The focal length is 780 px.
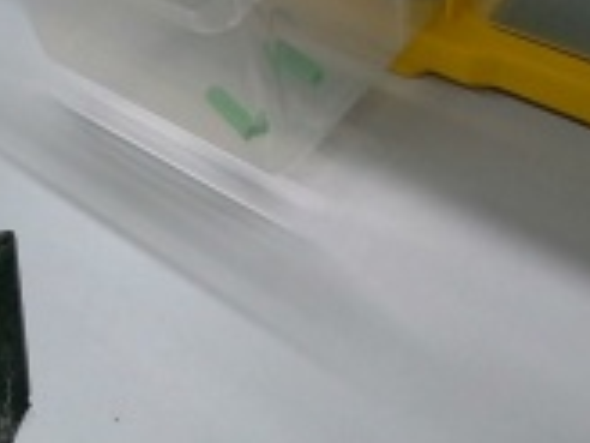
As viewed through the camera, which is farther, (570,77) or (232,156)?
(232,156)

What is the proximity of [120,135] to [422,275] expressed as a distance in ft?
0.413

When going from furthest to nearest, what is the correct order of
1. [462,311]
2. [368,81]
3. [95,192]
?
[95,192], [368,81], [462,311]

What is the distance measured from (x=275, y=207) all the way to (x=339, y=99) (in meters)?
0.043

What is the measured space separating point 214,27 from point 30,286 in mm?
119

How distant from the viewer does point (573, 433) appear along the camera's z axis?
0.204 meters

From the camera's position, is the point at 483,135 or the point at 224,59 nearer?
the point at 224,59

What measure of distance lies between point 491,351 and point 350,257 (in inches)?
2.03

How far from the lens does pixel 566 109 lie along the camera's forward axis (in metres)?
0.262

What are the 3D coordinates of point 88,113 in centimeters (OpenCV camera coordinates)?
(-8.0, -4.2, 30.0)

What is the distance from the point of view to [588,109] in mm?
256

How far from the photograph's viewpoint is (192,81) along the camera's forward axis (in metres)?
0.231

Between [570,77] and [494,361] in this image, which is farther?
[570,77]

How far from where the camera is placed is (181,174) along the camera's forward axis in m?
0.275

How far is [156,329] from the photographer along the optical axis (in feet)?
0.776

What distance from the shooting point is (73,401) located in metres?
0.224

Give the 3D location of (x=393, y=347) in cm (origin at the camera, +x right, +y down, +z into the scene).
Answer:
(2.8, 3.6, 22.5)

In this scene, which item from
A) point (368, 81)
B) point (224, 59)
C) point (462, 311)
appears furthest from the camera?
point (368, 81)

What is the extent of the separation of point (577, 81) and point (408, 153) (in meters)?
0.058

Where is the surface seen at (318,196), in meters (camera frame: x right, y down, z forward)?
(0.007, -0.008, 0.262)

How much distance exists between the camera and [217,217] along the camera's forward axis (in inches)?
10.28

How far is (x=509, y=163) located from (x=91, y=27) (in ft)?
0.469

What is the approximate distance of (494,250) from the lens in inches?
9.51
